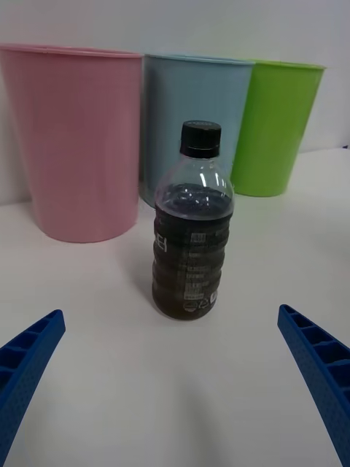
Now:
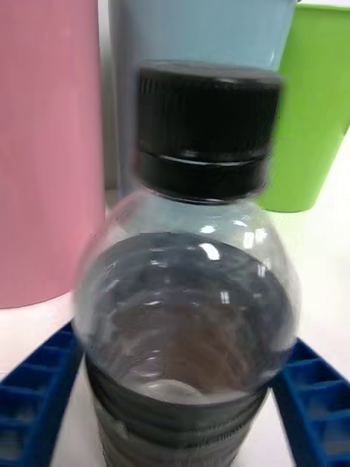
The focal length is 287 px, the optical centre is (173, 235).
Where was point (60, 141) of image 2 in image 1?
[123, 145]
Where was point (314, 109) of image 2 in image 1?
[274, 124]
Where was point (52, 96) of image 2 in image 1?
[122, 123]
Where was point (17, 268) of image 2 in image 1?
[95, 216]
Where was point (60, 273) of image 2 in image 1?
[115, 222]
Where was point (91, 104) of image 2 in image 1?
[137, 126]
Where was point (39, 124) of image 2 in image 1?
[115, 136]
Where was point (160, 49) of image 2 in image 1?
[174, 95]
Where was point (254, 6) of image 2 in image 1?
[225, 74]
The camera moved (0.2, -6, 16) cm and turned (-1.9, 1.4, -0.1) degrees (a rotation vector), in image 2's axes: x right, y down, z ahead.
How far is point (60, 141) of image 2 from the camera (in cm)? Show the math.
Same point in image 1: (123, 145)
Lens distortion: small
Corrected for the turn = (123, 145) rotated by (1.9, -1.4, 0.1) degrees = (115, 134)
Shift in x = 115 − 60 = 55 px
Pixels from centre = 115 − 173 = -58 px
Depth = (focal length × move right − pixels from centre × move ahead) ÷ shift = (287 × 0.2 − (-58) × 16) ÷ 55 = (57.4 − (-928)) ÷ 55 = 985.4 ÷ 55 = 17.9 cm
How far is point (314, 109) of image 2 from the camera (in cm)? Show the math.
Same point in image 1: (274, 124)
Lens distortion: small
Corrected for the turn = (274, 124) rotated by (1.9, -1.4, 0.1) degrees = (268, 114)
Shift in x = 268 − 314 = -46 px
Pixels from centre = 268 − 173 = 95 px
Depth = (focal length × move right − pixels from centre × move ahead) ÷ shift = (287 × 0.2 − 95 × 16) ÷ (-46) = (57.4 − 1520) ÷ (-46) = -1462.6 ÷ (-46) = 31.8 cm
